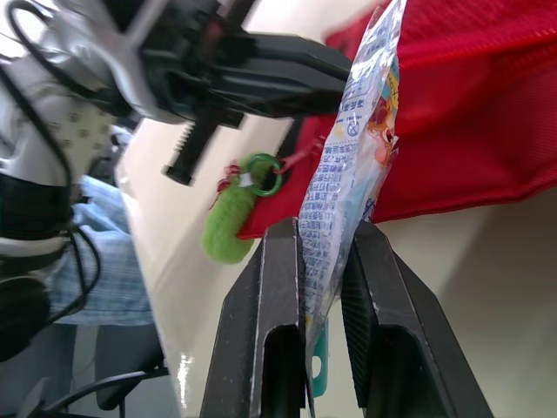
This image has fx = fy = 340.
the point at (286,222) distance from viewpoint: 8.7 centimetres.
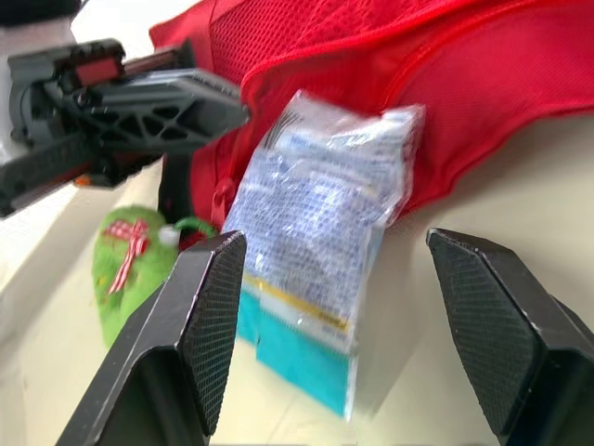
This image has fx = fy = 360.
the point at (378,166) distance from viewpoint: 10.2 centimetres.
